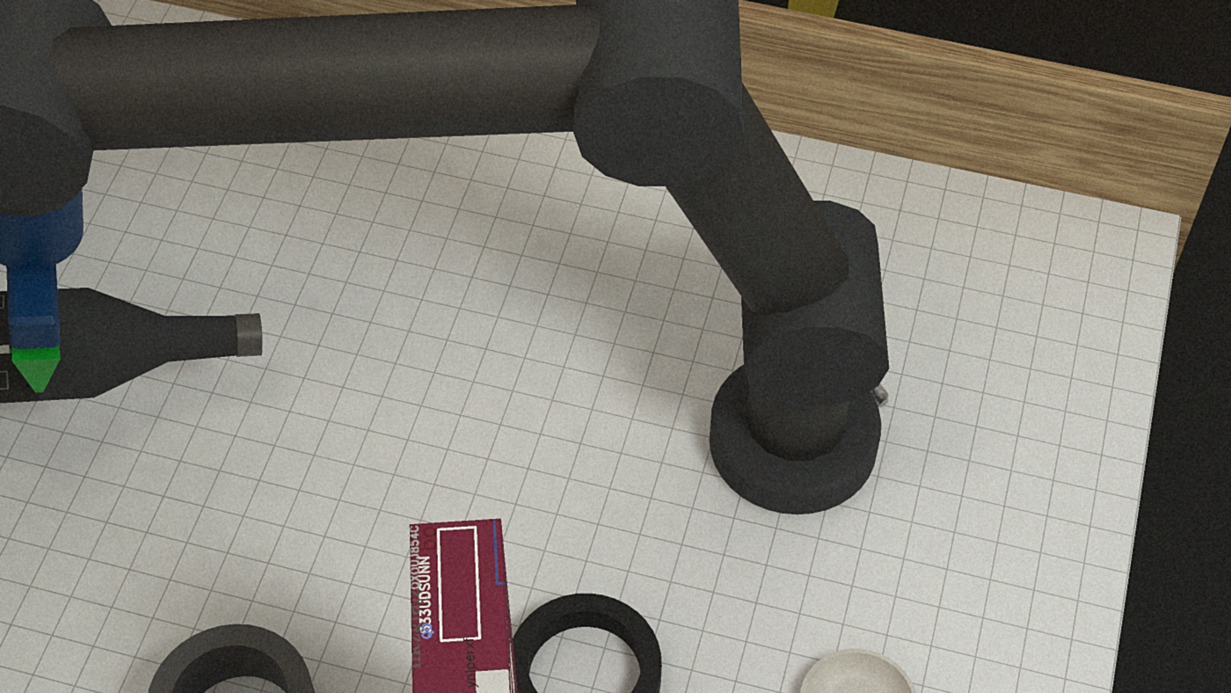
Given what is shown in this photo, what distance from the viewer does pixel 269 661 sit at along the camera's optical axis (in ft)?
4.313

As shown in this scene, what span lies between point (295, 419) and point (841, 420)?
1.320 ft

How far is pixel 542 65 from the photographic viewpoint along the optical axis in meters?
1.090

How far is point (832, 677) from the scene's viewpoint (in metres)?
1.342

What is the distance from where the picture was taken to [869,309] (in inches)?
49.83

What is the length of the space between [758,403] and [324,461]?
322 millimetres

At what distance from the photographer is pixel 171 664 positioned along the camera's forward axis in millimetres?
1302

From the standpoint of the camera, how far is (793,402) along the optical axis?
4.313 ft

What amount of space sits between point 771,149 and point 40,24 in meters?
0.426

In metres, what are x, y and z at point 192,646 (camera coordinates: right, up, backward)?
(-0.279, -0.198, -1.309)

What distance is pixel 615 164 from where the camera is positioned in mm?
1113

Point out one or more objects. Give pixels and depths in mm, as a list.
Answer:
- bottle [121,344]: 1339 mm

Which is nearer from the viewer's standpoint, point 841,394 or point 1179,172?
point 841,394

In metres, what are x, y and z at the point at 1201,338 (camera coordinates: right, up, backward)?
(0.691, 0.010, -2.337)

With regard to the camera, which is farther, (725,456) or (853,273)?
(725,456)

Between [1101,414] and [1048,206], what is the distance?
19.7cm

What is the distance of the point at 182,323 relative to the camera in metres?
1.367

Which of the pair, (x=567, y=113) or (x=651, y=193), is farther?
(x=651, y=193)
